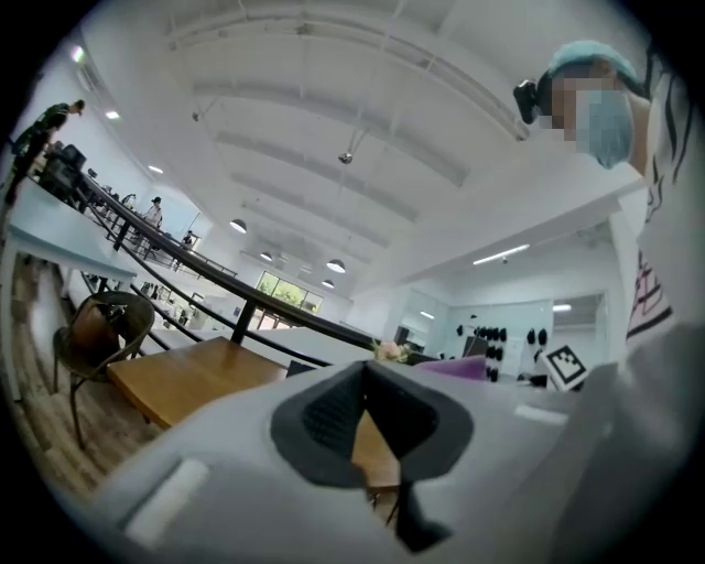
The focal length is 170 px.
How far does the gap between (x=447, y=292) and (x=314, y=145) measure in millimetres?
5459

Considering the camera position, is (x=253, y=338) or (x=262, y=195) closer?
(x=253, y=338)

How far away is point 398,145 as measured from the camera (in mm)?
2476

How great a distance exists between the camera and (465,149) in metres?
2.11

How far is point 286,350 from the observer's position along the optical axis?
1.05 metres

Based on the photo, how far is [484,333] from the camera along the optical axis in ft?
11.75

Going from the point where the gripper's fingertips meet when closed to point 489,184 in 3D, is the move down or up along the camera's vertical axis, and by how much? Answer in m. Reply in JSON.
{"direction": "up", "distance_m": 1.557}

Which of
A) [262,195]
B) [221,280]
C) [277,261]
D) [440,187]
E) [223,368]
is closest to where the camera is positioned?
[223,368]

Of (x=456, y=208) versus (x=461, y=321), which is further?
(x=461, y=321)

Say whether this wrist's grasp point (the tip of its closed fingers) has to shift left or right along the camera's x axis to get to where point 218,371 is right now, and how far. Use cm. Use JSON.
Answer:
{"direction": "left", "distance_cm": 59.7}

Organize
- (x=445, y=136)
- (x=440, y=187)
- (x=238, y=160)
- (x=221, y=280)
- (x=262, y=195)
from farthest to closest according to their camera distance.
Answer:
1. (x=262, y=195)
2. (x=238, y=160)
3. (x=440, y=187)
4. (x=445, y=136)
5. (x=221, y=280)

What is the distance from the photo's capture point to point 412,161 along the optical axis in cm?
276.2

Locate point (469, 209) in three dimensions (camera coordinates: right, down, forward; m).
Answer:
(1.771, -1.150, 2.256)

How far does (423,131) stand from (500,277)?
3756mm

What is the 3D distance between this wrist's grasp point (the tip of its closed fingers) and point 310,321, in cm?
93.0

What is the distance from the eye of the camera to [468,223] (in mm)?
2190

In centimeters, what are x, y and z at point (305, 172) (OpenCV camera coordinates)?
(-141.1, -290.5, 384.7)

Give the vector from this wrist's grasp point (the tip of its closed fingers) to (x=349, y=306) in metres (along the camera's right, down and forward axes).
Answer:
(-0.377, 0.970, 6.569)

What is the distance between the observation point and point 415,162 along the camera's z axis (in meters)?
2.76

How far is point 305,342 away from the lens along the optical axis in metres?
2.33

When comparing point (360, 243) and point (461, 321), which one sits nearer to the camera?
point (461, 321)

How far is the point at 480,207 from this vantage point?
202.5 cm

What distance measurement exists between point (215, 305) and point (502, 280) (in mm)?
9122

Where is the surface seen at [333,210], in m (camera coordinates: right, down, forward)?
(-0.800, -2.213, 4.934)

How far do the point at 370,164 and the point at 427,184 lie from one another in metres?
1.30

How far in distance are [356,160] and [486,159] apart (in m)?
2.57

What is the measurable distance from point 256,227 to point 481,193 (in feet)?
23.53
